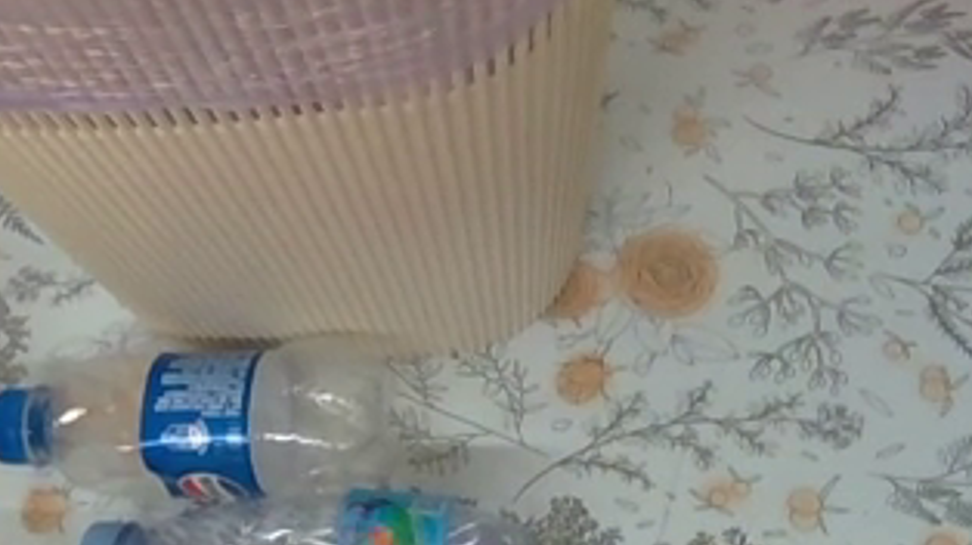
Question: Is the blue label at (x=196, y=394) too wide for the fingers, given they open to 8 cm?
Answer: nope

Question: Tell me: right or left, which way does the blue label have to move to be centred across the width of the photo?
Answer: right

